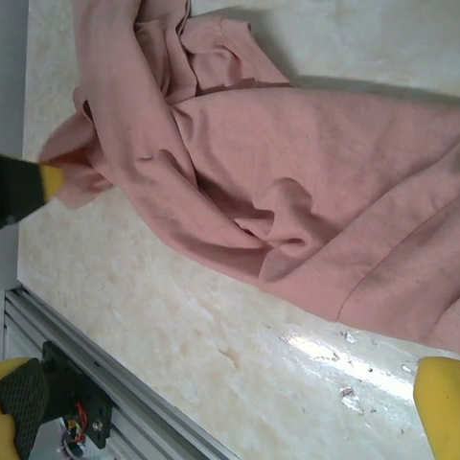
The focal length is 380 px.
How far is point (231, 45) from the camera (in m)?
0.298
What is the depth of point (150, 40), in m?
0.336
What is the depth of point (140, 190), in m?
0.336
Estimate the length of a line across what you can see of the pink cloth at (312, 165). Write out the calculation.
True size ≈ 13.2 cm
Edges: (268, 292), (338, 92)
Size in the image = √((338 - 268)² + (292 - 92)²) = 212 px
